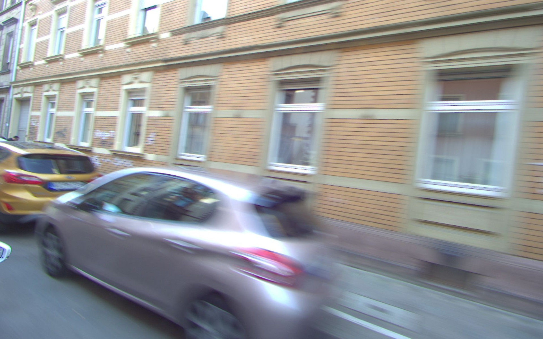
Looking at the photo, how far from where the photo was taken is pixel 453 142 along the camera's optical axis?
494 centimetres

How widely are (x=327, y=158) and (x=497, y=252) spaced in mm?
3027

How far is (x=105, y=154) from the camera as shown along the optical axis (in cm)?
963

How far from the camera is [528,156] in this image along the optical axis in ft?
13.2

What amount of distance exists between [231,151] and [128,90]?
4.89 m

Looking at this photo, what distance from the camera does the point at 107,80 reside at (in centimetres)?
989

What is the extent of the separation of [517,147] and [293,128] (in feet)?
13.4

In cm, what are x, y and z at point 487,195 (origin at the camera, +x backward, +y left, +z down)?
(-440, -339, 28)

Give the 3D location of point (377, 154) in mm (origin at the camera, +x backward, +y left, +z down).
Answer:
(-5086, -1911, -400)

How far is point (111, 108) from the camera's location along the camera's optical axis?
9.62m

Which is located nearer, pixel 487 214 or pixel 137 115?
pixel 487 214

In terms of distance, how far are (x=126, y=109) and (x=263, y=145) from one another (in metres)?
5.77

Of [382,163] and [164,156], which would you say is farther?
[164,156]

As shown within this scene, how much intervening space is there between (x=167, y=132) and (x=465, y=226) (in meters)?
7.35

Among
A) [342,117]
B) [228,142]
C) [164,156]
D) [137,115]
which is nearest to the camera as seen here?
[342,117]

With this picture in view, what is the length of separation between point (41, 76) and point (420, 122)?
1565 cm

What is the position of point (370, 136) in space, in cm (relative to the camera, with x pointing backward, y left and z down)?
(-516, -180, -72)

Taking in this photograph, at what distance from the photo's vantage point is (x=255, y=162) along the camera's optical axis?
6419 mm

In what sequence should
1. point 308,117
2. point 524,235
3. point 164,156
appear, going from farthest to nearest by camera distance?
1. point 164,156
2. point 308,117
3. point 524,235

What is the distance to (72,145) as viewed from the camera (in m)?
10.8

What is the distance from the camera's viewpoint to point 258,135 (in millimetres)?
6420

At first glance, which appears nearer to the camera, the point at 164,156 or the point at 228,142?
the point at 228,142

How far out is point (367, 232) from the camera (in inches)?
196
